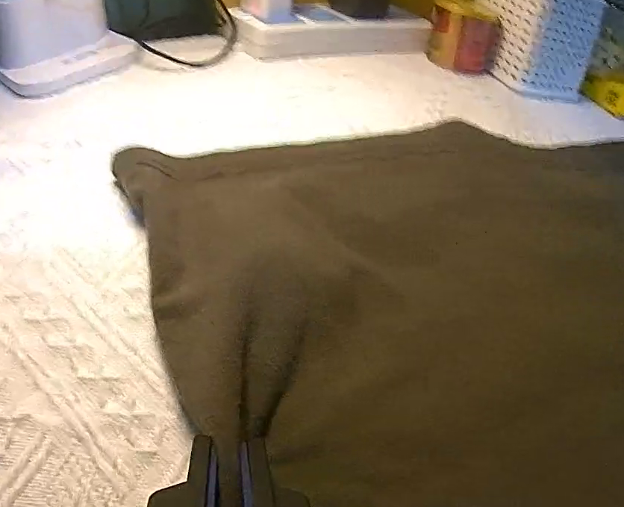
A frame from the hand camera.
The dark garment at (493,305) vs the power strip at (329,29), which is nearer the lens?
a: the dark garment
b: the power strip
a
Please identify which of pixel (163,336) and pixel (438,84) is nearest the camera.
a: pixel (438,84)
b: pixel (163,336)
b
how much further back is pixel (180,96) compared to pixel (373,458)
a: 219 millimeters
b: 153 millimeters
b
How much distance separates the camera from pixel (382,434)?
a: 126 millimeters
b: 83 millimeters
a
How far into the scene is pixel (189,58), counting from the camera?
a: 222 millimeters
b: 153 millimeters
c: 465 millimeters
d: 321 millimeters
d
